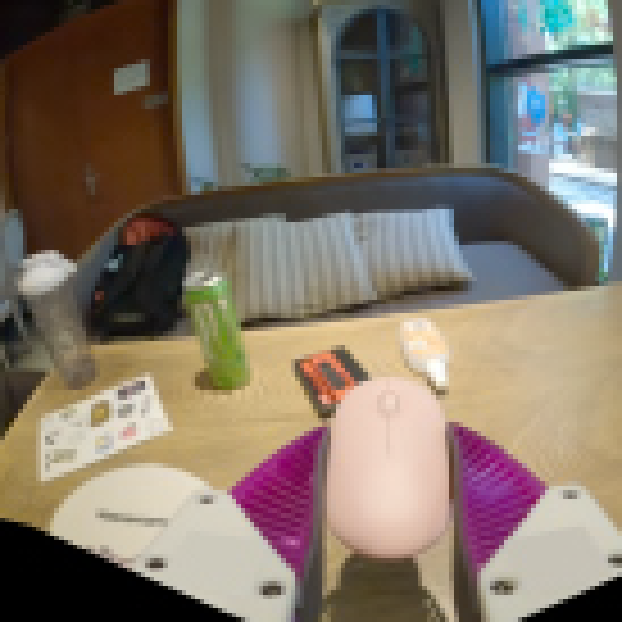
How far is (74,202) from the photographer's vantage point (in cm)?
269.4

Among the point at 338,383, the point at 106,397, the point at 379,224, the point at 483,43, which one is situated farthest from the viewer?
the point at 483,43

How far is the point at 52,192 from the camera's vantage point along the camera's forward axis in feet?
8.626

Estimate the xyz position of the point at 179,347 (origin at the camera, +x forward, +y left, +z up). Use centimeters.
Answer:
(65.1, 22.6, -6.3)

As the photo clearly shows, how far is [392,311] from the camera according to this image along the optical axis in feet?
3.602

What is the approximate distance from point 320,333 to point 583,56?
5.306ft

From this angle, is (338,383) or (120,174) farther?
(120,174)

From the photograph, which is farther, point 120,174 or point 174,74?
point 120,174

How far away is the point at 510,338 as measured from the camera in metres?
0.524

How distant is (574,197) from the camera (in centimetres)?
151.8

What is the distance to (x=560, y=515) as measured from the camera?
7.7 centimetres

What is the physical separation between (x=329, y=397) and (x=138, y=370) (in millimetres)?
333

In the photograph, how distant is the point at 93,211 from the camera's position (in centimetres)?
274.9

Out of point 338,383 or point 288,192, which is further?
point 288,192

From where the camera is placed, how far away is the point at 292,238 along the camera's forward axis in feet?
4.398

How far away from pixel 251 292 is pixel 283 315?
0.130m

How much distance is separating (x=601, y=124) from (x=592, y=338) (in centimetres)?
136.8

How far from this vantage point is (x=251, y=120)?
258.1 centimetres

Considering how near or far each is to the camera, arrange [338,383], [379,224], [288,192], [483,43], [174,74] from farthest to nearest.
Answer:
[174,74] → [483,43] → [288,192] → [379,224] → [338,383]

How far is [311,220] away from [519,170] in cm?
131.7

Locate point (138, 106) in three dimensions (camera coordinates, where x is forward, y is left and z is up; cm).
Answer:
(251.2, 138.4, 148.1)

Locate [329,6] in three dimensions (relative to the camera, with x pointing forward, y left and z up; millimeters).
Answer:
(1957, -22, 1892)

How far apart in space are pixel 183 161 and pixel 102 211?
31.62 inches
